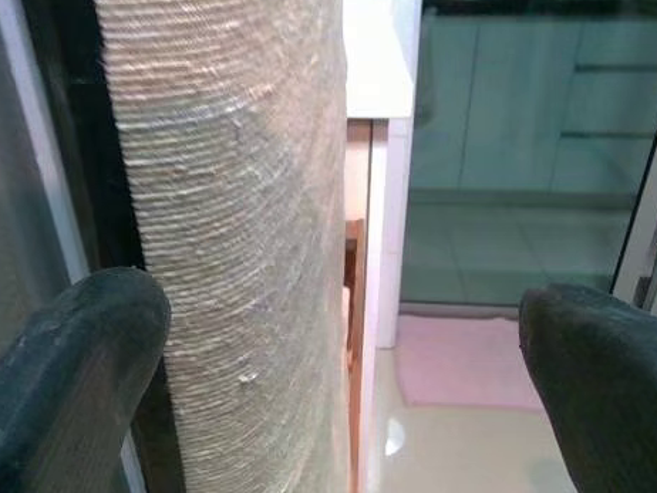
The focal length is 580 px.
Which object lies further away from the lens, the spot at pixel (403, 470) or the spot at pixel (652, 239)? That would be the spot at pixel (652, 239).
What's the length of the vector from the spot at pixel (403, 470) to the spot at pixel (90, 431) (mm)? roughly 1045 mm
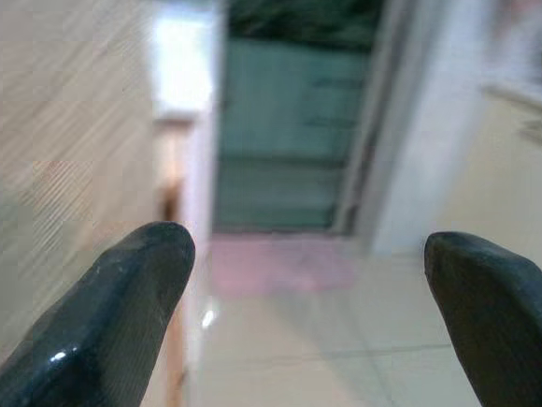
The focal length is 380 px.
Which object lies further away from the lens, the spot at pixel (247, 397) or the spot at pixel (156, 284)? That would be the spot at pixel (247, 397).
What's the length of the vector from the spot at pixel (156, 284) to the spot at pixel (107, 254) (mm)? roughly 11 mm
